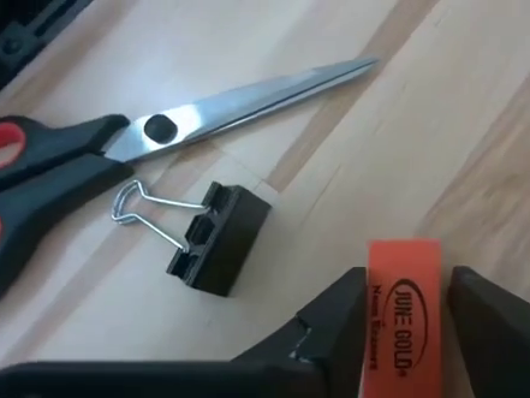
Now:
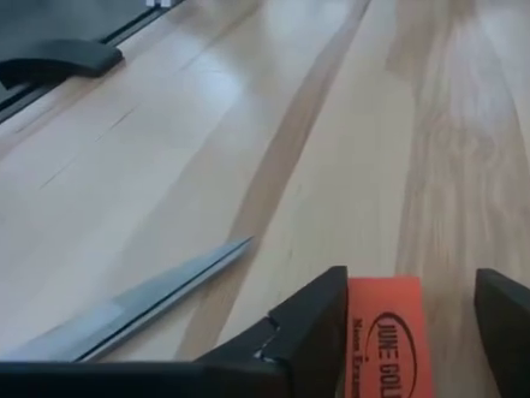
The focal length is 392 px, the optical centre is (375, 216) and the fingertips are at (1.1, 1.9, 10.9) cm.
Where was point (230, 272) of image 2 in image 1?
[351, 85]
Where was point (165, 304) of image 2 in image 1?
[292, 100]
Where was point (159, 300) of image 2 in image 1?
[289, 95]
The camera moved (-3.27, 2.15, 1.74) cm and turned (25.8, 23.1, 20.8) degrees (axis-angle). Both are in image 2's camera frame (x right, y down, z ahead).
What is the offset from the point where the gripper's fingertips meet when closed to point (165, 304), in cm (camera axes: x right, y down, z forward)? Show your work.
Match in image 1: (292, 100)
Lens distortion: small
Without the rotation = (292, 100) rotated by (-25.8, -23.1, -20.8) degrees = (93, 352)
Parallax in x = 93 − 165 = -72 px
Pixels from centre = 93 − 375 = -282 px
Depth = (focal length × move right − pixels from centre × move ahead) / parallax = (392 × (-3.27) − (-282) × 1.74) / (-72) = (-1281.84 − (-490.68)) / (-72) = -791.16 / (-72) = 11.0 cm
Right of the camera = (x − centre x) × depth / focal length = (165 − 375) × 11.0 / 392 = -5.9 cm
Down from the camera = (y − centre y) × depth / focal length = (304 − 216) × 11.0 / 392 = 2.5 cm
From the fingertips = (right, down, depth) − fingertips = (-5.9, 2.5, 11.0) − (1.1, 1.9, 10.9) = (-7.0, 0.6, 0.1) cm
Would the fingertips close on that exact spot? no
